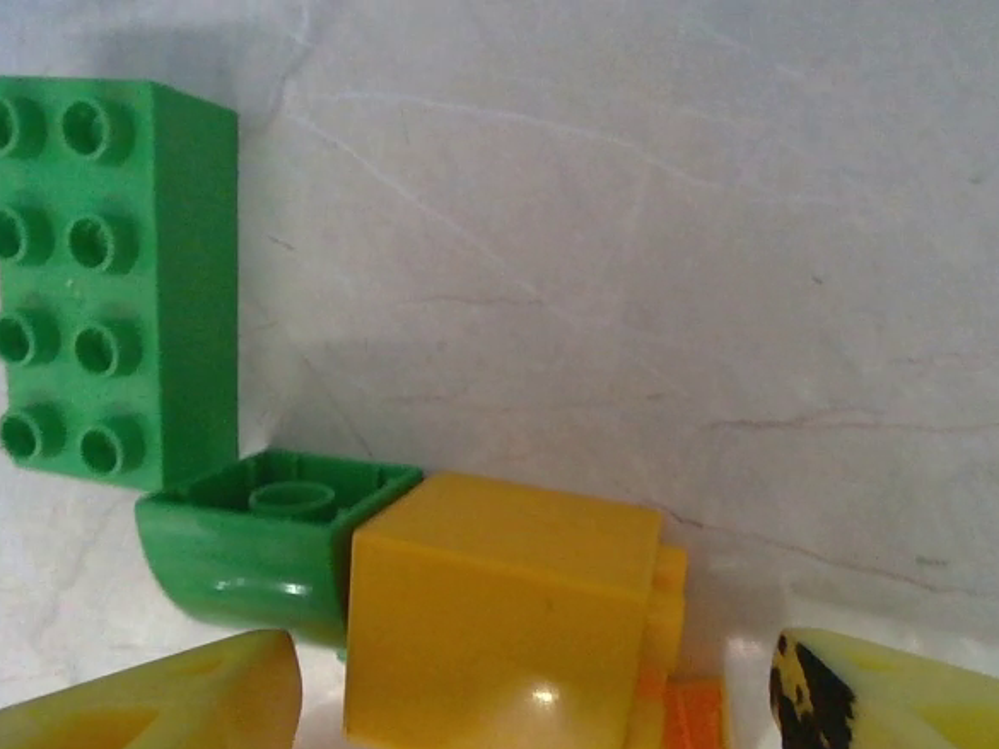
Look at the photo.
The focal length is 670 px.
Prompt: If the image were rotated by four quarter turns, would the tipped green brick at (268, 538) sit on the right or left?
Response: left

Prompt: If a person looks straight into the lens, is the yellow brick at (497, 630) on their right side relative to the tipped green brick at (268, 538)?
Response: no

